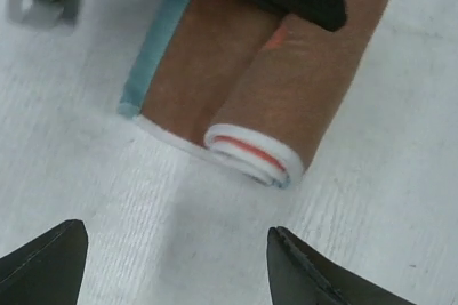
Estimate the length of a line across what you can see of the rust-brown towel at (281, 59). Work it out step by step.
Real span: about 11.4 cm
Opposite edges: (181, 13), (346, 89)
Apparent span = sqrt((346 - 181)^2 + (89 - 13)^2) = 182 px
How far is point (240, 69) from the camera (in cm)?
28.2
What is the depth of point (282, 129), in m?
0.226
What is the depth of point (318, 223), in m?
0.290
